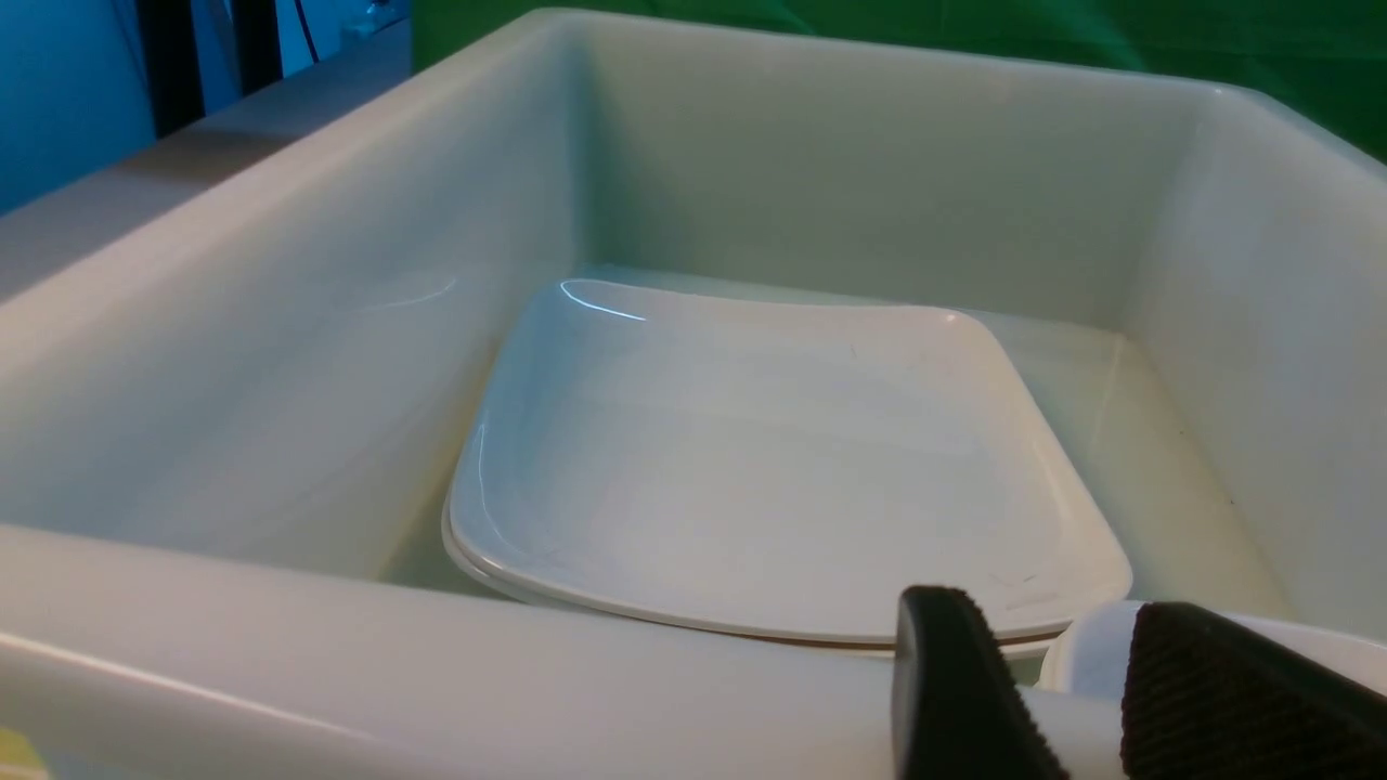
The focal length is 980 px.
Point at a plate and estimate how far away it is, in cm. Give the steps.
Position in the image: (749, 462)
Edges: (468, 442), (1087, 492)
Apparent size = √((1087 - 468)² + (492 - 442)²) = 621 px
Actual size ≈ 23.7 cm
Depth = focal length · actual size / apparent size = 980 · 23.7 / 621 = 37.4 cm
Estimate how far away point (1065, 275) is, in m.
0.573
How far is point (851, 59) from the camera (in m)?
0.543
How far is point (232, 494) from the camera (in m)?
0.258
